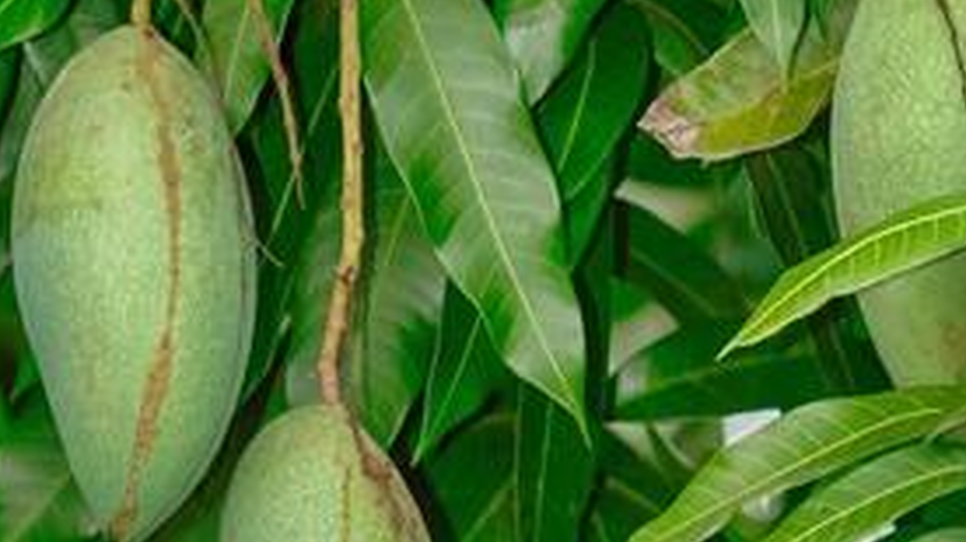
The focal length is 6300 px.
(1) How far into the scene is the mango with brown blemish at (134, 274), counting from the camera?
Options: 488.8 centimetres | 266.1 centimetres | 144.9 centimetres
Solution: 144.9 centimetres
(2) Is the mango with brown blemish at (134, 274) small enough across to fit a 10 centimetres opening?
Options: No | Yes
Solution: Yes
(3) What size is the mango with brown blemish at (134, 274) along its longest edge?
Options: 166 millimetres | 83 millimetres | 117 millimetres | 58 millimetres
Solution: 117 millimetres
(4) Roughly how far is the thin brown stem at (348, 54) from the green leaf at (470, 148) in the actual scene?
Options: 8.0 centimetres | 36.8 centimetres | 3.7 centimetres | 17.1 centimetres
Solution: 3.7 centimetres
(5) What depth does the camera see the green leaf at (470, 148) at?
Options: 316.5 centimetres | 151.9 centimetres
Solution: 151.9 centimetres
